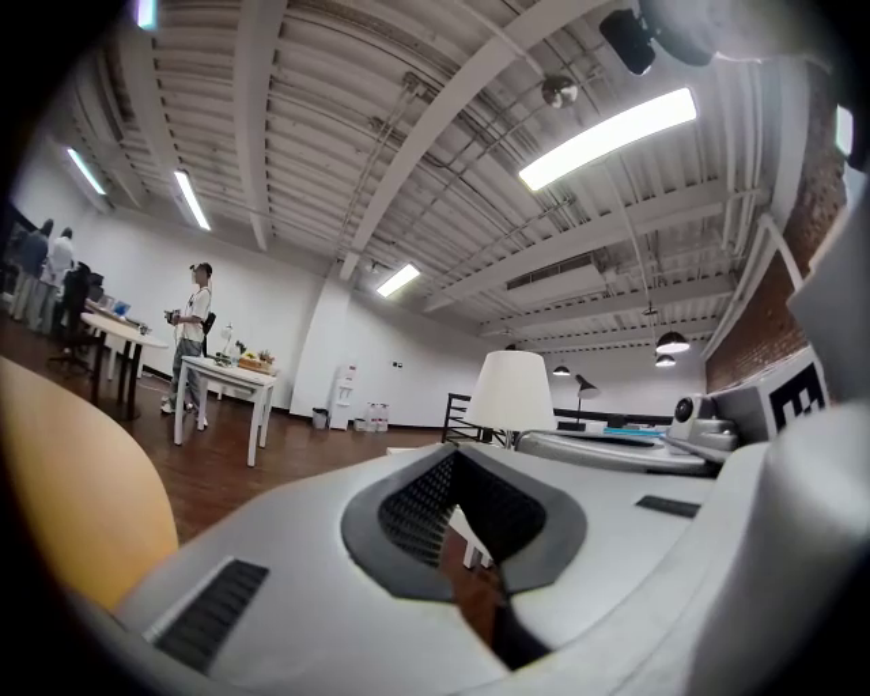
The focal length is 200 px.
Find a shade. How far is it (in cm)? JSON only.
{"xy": [511, 390], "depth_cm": 40.7}
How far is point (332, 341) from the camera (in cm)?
315.1
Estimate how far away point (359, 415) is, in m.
3.410
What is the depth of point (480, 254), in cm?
268.2
